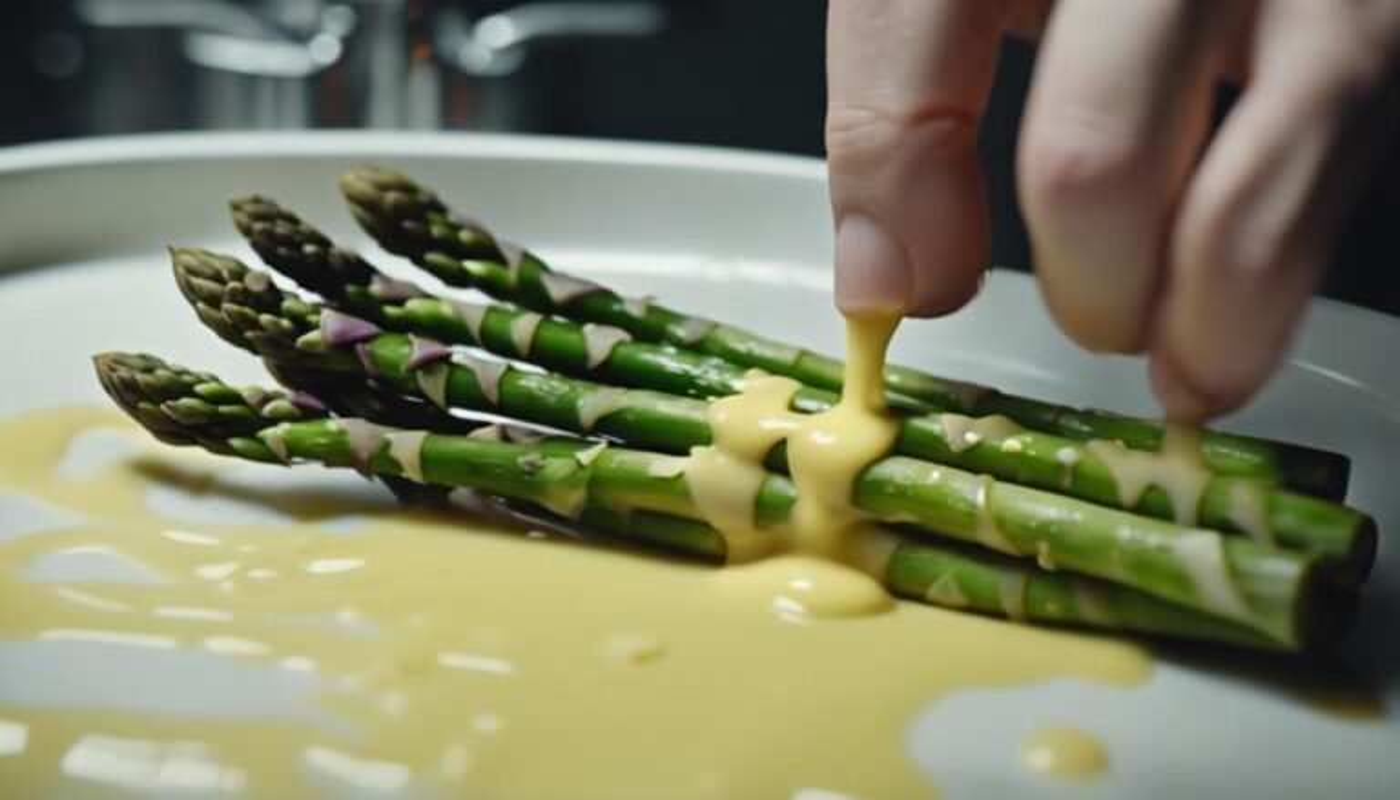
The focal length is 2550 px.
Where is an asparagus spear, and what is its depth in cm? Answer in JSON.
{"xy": [669, 509], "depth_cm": 30.2}
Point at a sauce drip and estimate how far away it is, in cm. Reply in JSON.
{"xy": [1063, 753], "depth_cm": 26.8}
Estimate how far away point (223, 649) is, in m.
0.280
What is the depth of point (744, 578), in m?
0.298
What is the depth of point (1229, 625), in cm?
27.9
